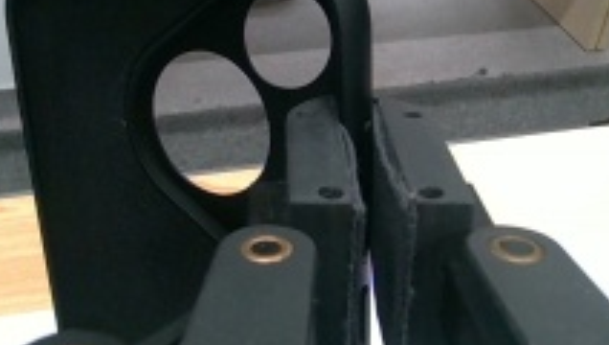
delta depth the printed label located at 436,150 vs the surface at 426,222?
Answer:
Not visible.
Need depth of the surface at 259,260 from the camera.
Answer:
Roughly 71 mm.
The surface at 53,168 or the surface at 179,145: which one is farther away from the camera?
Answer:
The surface at 179,145.
